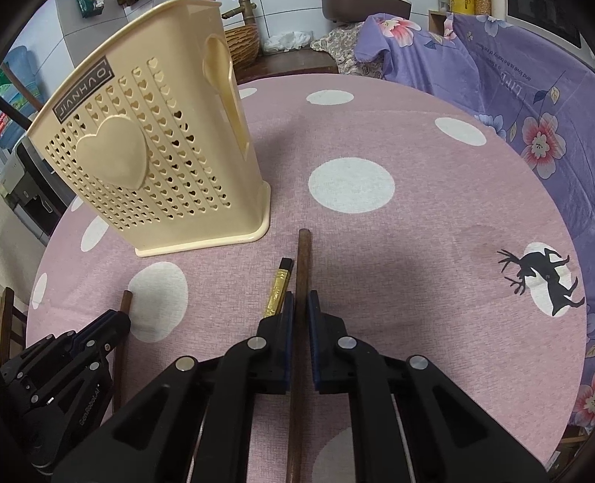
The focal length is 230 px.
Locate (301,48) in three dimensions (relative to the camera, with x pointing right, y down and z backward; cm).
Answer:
(1.3, -70.5, -63.1)

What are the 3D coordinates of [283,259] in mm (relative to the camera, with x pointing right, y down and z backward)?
(-9, 12, -149)

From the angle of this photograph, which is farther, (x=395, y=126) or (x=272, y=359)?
(x=395, y=126)

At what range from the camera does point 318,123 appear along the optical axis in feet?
0.81

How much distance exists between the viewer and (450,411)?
0.04 metres

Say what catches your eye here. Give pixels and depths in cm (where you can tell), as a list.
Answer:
- purple floral cover (526, 90)
- cream plastic utensil holder (156, 161): 10.2 cm
- gold band (279, 290)

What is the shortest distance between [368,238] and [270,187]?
0.09 meters

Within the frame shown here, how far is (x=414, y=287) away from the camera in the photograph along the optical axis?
4.90 inches

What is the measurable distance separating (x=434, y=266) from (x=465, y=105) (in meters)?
0.62

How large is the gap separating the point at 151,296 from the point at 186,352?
0.06 meters

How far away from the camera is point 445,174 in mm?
171

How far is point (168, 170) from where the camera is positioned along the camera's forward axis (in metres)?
0.11

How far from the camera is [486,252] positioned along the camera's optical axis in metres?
0.12

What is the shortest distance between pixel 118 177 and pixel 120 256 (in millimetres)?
121

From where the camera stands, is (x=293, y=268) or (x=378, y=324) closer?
(x=378, y=324)

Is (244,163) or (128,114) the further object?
(244,163)

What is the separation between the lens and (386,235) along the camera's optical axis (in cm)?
14.8

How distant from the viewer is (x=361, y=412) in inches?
1.81
